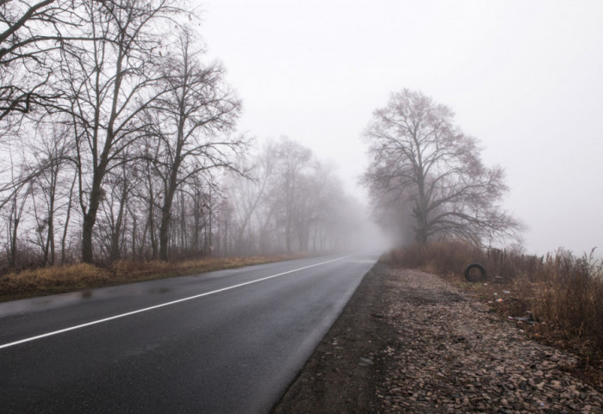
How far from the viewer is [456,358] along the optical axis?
12.0ft

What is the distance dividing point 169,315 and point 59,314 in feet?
6.40

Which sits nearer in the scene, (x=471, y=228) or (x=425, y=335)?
(x=425, y=335)

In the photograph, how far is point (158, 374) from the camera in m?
2.99

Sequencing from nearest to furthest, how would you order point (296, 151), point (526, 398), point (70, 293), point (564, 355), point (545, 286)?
point (526, 398), point (564, 355), point (545, 286), point (70, 293), point (296, 151)

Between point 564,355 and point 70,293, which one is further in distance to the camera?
point 70,293

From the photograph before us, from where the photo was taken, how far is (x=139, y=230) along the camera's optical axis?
83.3ft

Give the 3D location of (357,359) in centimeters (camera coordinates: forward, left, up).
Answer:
(367, -72, -197)

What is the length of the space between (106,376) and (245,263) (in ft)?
47.3

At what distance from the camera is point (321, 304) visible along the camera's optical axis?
6582 mm

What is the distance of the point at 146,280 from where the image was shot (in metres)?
9.92

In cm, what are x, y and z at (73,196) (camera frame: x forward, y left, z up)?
(1933, 1555, 71)

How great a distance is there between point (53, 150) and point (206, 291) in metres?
17.2

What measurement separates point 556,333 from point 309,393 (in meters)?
4.09

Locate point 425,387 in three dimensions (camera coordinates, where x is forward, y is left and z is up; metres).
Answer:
(2.94, -1.29, -1.88)

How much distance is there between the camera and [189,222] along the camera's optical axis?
24.4 metres

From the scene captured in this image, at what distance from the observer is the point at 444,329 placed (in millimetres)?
4848

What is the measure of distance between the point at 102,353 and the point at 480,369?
455cm

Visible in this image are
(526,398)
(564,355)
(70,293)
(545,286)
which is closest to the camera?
(526,398)

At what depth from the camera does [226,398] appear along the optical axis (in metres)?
2.60

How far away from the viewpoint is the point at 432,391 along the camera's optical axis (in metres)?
2.86

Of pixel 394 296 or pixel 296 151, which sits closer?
pixel 394 296

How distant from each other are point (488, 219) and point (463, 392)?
17499 millimetres
